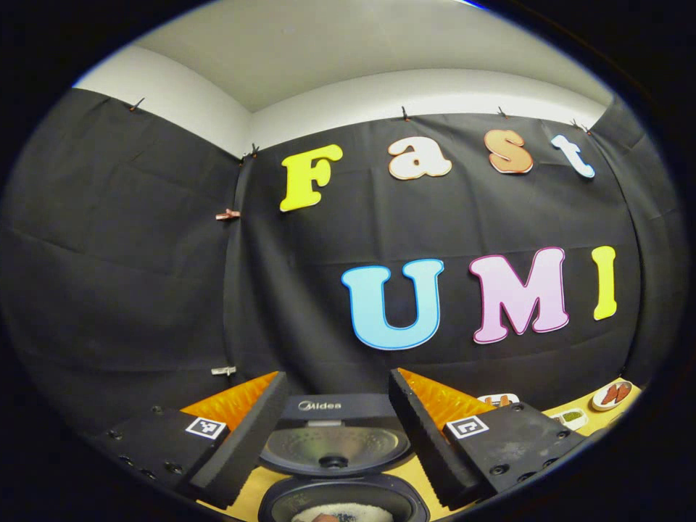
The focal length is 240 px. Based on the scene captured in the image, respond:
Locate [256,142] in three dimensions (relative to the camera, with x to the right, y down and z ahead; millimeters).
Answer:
(-618, -930, 1307)

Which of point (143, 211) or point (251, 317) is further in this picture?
point (251, 317)

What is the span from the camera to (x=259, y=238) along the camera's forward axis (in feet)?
2.980

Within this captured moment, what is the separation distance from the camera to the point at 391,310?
0.694m

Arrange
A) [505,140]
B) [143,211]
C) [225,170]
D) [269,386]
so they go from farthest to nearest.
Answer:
[225,170] → [505,140] → [143,211] → [269,386]

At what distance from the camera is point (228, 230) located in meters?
0.950

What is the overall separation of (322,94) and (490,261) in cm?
163.2

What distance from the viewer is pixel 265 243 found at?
2.946 feet

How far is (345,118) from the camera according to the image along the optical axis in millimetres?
1063

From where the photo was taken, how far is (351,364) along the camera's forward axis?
2.226 ft

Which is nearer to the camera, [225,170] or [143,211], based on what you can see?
[143,211]

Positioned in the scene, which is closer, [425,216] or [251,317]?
[425,216]

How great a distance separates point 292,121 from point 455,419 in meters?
1.672

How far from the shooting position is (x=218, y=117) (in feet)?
3.409

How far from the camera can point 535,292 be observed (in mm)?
529

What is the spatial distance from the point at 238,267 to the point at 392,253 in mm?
625

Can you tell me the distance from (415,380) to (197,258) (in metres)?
0.913

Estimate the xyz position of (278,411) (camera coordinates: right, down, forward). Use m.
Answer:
(-0.040, 0.102, 0.107)

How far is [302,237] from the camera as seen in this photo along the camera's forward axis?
87.3 centimetres

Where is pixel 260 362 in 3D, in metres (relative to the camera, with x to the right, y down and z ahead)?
(-0.327, 0.437, 0.752)

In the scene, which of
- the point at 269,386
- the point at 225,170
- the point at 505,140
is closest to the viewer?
the point at 269,386

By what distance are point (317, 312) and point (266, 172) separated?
83.8 centimetres

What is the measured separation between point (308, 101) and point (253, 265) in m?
1.392
